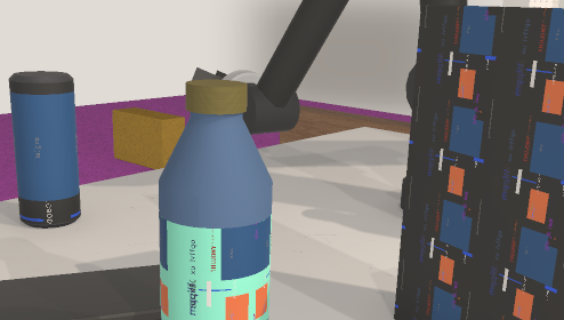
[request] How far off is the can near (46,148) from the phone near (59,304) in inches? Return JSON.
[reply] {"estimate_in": 7.4}
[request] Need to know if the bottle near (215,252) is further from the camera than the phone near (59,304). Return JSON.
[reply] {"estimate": false}
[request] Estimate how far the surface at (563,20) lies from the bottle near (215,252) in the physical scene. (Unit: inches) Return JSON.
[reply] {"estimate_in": 7.8}
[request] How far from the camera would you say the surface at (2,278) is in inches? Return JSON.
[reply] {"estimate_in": 18.9}
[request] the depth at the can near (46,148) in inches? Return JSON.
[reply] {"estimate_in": 22.4}
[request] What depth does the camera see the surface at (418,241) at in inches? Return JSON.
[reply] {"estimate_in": 16.1}
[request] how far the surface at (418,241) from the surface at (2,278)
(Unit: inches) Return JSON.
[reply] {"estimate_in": 11.8}
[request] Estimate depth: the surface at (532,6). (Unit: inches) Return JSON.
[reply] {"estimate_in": 60.3}
